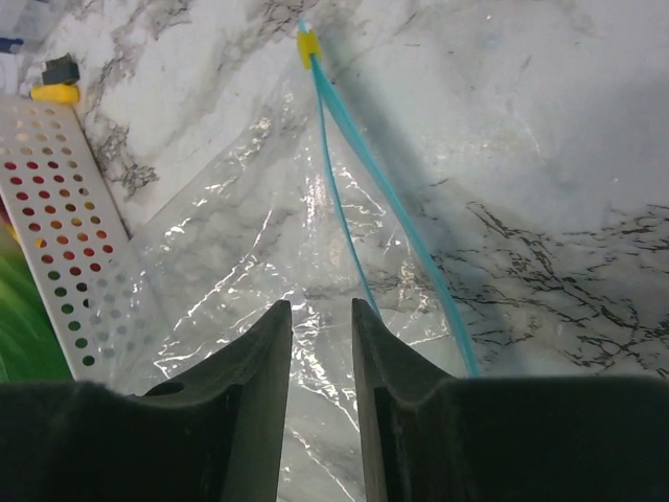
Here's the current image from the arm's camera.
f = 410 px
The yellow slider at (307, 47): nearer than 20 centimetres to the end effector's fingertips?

Yes

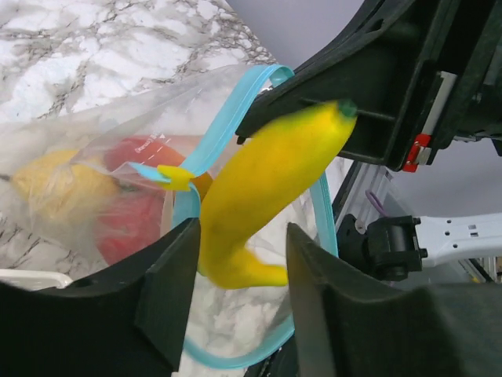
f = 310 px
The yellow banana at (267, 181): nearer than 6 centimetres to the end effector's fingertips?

Yes

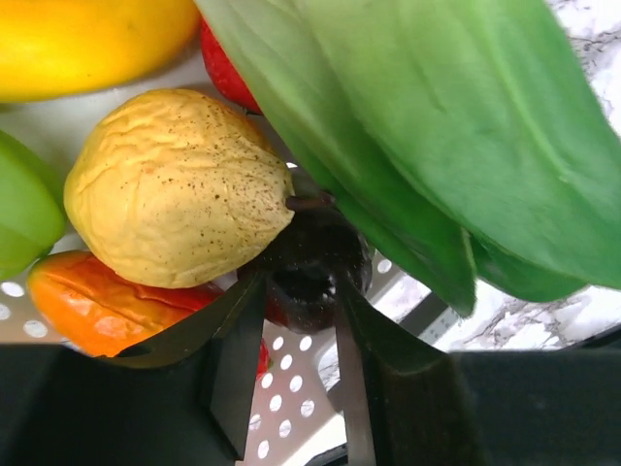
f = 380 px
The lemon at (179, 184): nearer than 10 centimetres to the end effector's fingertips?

Yes

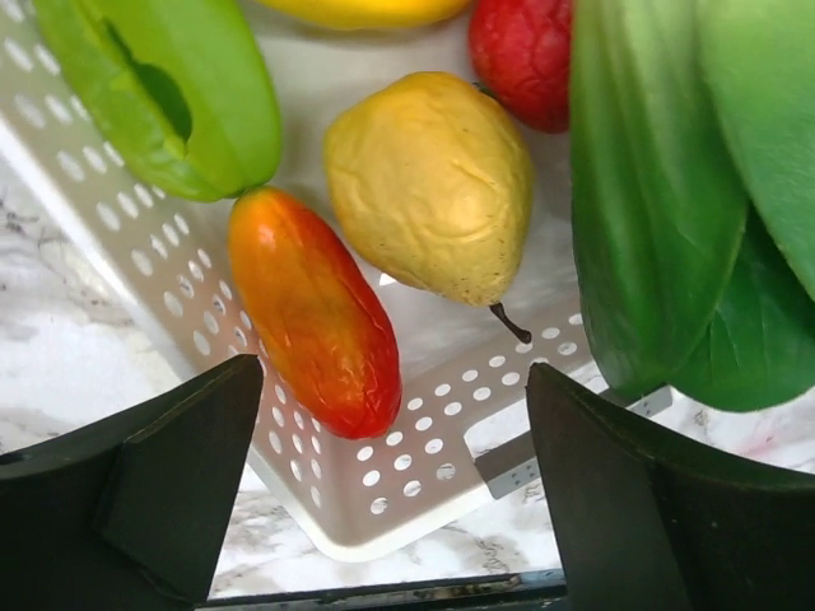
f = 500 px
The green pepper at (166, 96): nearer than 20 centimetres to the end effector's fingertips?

Yes

